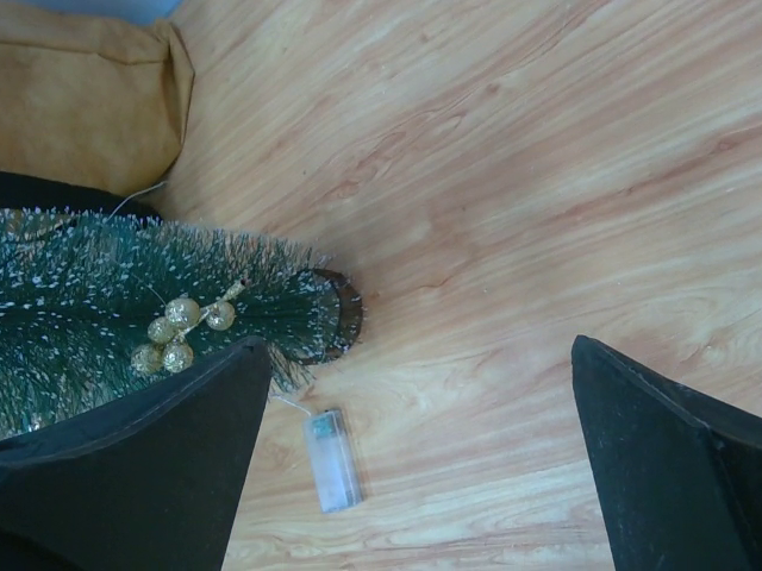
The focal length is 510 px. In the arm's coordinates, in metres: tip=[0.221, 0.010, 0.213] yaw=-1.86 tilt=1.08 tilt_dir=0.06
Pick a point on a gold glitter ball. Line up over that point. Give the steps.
Gold glitter ball: pixel (177, 353)
Where the gripper would land: (590, 338)
Gap right in the picture ≈ -0.135 m
Gap up in the picture ≈ -0.005 m
Picture right, in the arm's axes = (cos(yaw), sin(yaw)) = (cos(-1.86), sin(-1.86)) = (-0.285, -0.958)
Picture up, in the arm's axes = (-sin(yaw), cos(yaw)) = (0.958, -0.285)
Move = gap right * picture right + gap up * picture up = -0.135 * (-0.285, -0.958) + (-0.005) * (0.958, -0.285) = (0.034, 0.131) m
Goal = tip + move = (0.221, 0.010) + (0.034, 0.131) = (0.255, 0.141) m
Length of the move = sqrt(0.034^2 + 0.131^2) = 0.135 m
Lined up to begin with (within 0.02 m)? 0.135 >= 0.02, so no
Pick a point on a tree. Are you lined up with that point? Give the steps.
Tree: pixel (51, 284)
Where the gripper would land: (590, 338)
Gap right in the picture ≈ -0.159 m
Gap up in the picture ≈ 0.025 m
Picture right, in the arm's axes = (cos(yaw), sin(yaw)) = (cos(-1.86), sin(-1.86)) = (-0.285, -0.958)
Picture up, in the arm's axes = (-sin(yaw), cos(yaw)) = (0.958, -0.285)
Move = gap right * picture right + gap up * picture up = -0.159 * (-0.285, -0.958) + 0.025 * (0.958, -0.285) = (0.069, 0.145) m
Goal = tip + move = (0.221, 0.010) + (0.069, 0.145) = (0.290, 0.155) m
Length of the move = sqrt(0.069^2 + 0.145^2) = 0.161 m
Lined up (within 0.02 m)? 0.161 >= 0.02, so no
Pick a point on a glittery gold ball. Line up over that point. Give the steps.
Glittery gold ball: pixel (219, 320)
Where the gripper would land: (590, 338)
Gap right in the picture ≈ -0.125 m
Gap up in the picture ≈ 0.011 m
Picture right, in the arm's axes = (cos(yaw), sin(yaw)) = (cos(-1.86), sin(-1.86)) = (-0.285, -0.958)
Picture up, in the arm's axes = (-sin(yaw), cos(yaw)) = (0.958, -0.285)
Move = gap right * picture right + gap up * picture up = -0.125 * (-0.285, -0.958) + 0.011 * (0.958, -0.285) = (0.046, 0.117) m
Goal = tip + move = (0.221, 0.010) + (0.046, 0.117) = (0.267, 0.127) m
Length of the move = sqrt(0.046^2 + 0.117^2) = 0.126 m
Lined up to begin with (within 0.02 m)? 0.126 >= 0.02, so no
